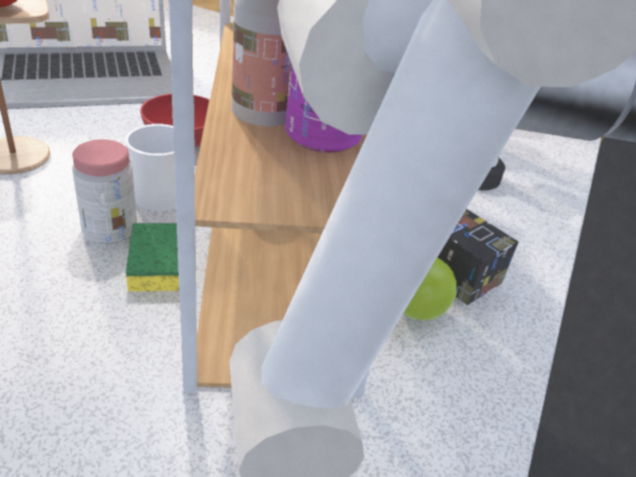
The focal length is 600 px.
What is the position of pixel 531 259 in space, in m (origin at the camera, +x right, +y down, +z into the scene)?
(0.279, 0.028, 0.791)

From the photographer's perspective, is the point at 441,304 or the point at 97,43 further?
the point at 97,43

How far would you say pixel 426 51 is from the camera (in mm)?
227

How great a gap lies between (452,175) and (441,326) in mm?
458

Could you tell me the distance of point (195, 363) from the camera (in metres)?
0.546

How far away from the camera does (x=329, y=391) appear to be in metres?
0.316

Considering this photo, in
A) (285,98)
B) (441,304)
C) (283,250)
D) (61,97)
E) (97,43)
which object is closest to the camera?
(285,98)

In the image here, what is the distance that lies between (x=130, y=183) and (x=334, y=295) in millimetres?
473

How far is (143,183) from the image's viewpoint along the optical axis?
2.491ft

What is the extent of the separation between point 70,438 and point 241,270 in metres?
0.261

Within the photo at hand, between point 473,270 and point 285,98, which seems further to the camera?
point 473,270

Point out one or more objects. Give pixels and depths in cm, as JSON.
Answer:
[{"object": "jar", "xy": [104, 190], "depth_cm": 66.8}, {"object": "laptop", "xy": [82, 56], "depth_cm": 111.0}, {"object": "mug", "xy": [152, 167], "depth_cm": 74.2}, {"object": "sponge", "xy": [152, 257], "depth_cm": 66.6}]

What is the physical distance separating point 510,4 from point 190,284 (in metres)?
0.353

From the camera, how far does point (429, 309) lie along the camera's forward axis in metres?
0.641

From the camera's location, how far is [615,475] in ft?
5.062

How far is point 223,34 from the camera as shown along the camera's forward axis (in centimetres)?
76.2

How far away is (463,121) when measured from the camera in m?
0.228

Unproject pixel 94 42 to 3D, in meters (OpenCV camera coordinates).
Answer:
(-0.420, -0.369, 1.127)
